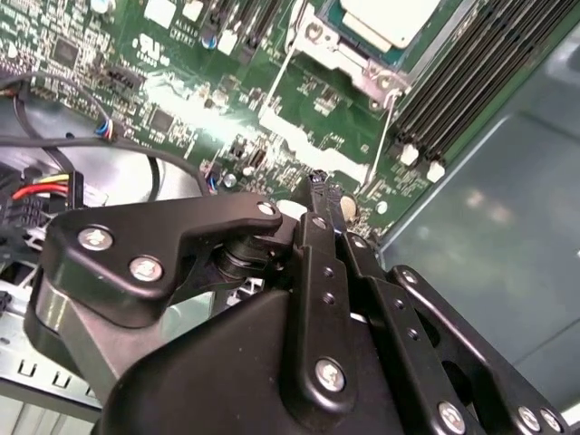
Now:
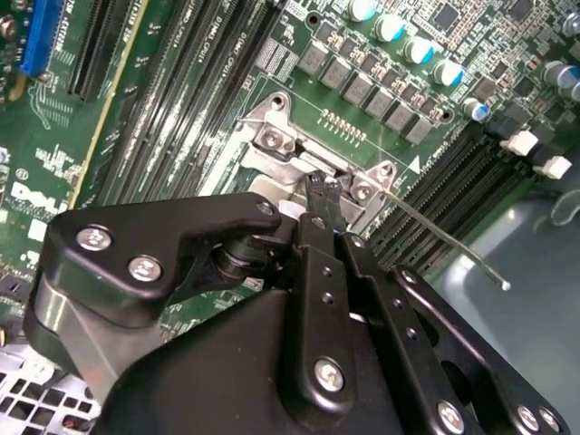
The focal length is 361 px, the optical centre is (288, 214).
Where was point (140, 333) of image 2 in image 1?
on the gripper
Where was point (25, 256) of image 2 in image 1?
[137, 42]
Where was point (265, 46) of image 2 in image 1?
out of view
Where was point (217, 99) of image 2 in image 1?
out of view
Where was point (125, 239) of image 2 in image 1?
on the gripper
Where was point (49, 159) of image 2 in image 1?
out of view
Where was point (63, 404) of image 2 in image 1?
hidden
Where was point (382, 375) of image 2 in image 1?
on the gripper
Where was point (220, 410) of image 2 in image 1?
on the gripper
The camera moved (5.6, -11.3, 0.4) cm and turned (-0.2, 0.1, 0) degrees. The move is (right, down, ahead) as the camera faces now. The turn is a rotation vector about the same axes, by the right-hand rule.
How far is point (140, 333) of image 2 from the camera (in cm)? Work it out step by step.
In image 1: it moves with the camera, so can't triangulate
Depth by eye ~ 6.9 cm
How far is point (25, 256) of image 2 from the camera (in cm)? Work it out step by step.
In image 1: (137, 42)
Lens distortion: small
Without the rotation = (137, 42) rotated by (0.2, -0.1, 0) degrees = (136, 40)
Parallax in y = 40 - 256 = -216 px
Pixels from centre = 40 - 214 = -174 px
Depth = (focal length * move down - pixels from centre * move ahead) / parallax = (361 * (-11.3) - (-174) * 0.4) / (-216) = (-4079.3 - (-69.6)) / (-216) = -4009.7 / (-216) = 18.6 cm
